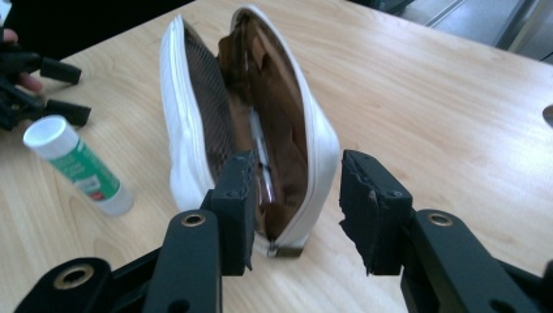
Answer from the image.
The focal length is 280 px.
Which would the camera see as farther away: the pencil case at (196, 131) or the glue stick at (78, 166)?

The glue stick.

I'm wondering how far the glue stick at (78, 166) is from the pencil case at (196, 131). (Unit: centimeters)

10.0 centimeters.

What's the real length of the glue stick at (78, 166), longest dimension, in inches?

3.8 inches.

